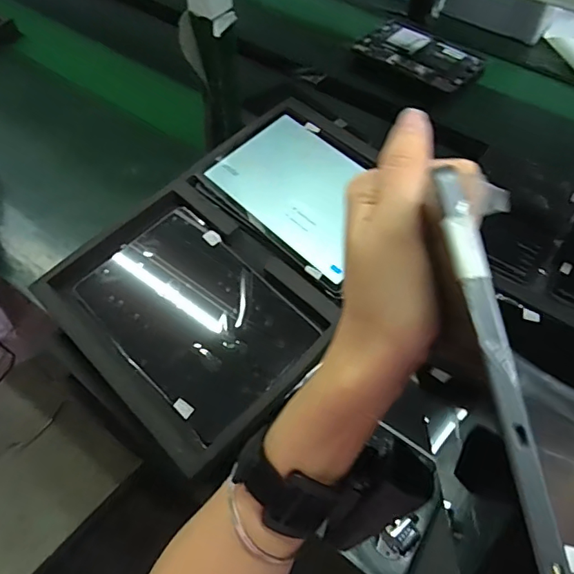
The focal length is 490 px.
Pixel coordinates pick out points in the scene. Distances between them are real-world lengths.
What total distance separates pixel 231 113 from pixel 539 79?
35.92 inches

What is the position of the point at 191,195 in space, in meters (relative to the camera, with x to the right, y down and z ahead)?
(-0.123, -0.118, 0.636)

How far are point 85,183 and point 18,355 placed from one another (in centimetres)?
39.5

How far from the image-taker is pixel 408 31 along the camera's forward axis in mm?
1161

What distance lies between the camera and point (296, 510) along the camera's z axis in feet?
0.777

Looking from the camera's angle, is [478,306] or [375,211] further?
[375,211]

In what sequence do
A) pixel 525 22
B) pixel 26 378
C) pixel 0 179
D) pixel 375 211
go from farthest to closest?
pixel 26 378 > pixel 525 22 > pixel 0 179 > pixel 375 211

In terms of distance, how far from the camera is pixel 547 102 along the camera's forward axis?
125.3 centimetres

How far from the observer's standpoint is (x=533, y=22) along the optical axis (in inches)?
46.59

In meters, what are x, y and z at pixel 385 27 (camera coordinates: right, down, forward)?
(0.237, -0.627, 1.185)

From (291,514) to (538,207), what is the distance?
0.753 m

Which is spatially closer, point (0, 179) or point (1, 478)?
point (0, 179)

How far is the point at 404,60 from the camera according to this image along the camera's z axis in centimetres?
111.2

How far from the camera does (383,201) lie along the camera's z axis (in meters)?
0.198

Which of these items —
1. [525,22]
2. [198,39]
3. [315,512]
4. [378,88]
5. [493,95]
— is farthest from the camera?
[493,95]

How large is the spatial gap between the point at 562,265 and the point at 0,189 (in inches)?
38.21

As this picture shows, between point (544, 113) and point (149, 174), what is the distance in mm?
1008

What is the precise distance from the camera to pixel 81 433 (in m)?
1.284

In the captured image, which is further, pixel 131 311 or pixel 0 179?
pixel 0 179

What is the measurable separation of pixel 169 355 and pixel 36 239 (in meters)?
0.465

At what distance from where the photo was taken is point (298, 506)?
235mm

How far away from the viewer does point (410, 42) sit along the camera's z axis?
1.135 meters

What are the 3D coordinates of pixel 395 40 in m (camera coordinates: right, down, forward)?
(0.254, -0.577, 1.148)
